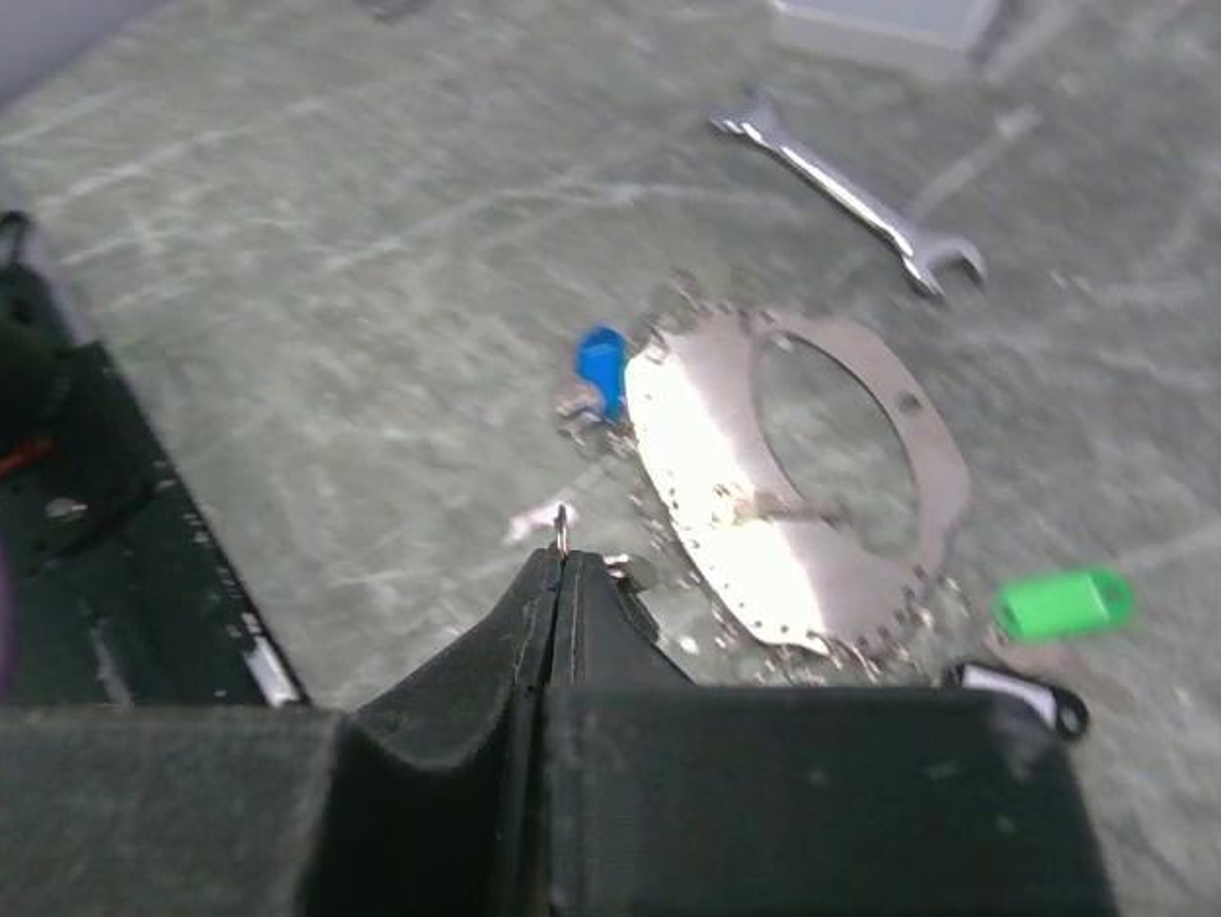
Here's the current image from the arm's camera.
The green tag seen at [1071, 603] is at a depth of 0.306 m.
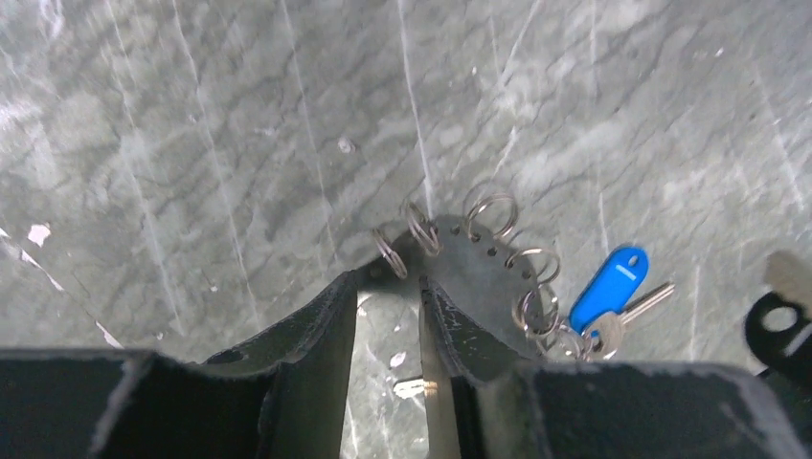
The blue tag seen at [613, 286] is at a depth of 0.191 m.
